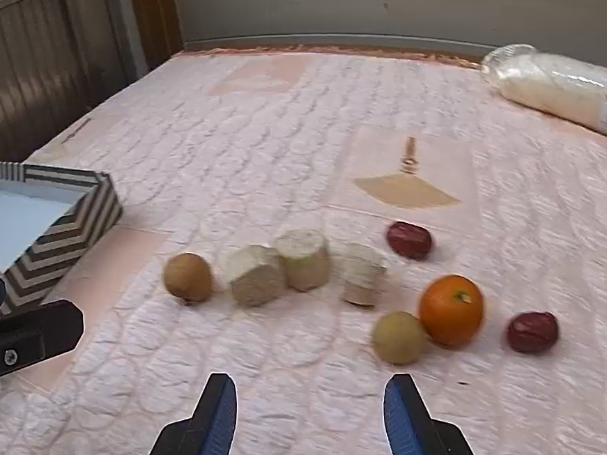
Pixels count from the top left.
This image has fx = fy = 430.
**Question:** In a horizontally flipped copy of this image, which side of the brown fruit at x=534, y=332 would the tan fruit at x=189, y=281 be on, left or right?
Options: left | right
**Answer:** right

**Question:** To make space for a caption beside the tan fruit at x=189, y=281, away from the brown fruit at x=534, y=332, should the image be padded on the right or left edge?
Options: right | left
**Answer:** left

